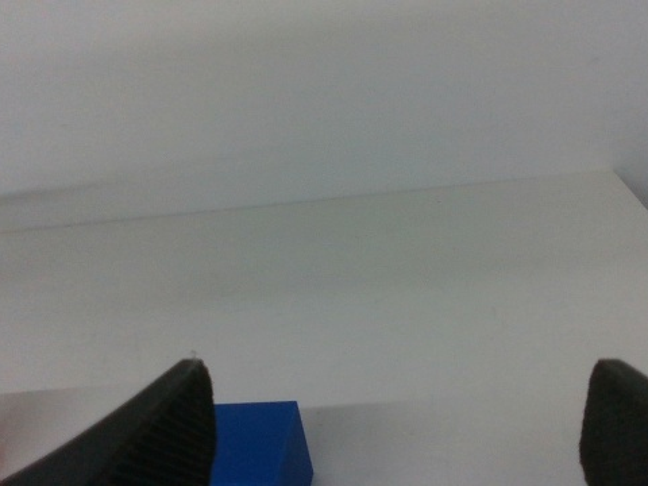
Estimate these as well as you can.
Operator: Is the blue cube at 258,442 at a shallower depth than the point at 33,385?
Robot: yes
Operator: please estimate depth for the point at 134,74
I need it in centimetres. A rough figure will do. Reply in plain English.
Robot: The z-distance from the camera to the point at 134,74 is 61 cm.
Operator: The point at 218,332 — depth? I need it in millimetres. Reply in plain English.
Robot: Looking through the camera, the point at 218,332 is about 464 mm away.
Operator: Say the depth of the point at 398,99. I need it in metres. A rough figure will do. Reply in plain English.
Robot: The point at 398,99 appears at a camera distance of 0.60 m.
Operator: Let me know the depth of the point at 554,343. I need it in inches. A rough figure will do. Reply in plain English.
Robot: The camera sees the point at 554,343 at a depth of 15 in.
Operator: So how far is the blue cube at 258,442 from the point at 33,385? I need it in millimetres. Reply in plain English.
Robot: Taking depth into account, the blue cube at 258,442 and the point at 33,385 are 234 mm apart.
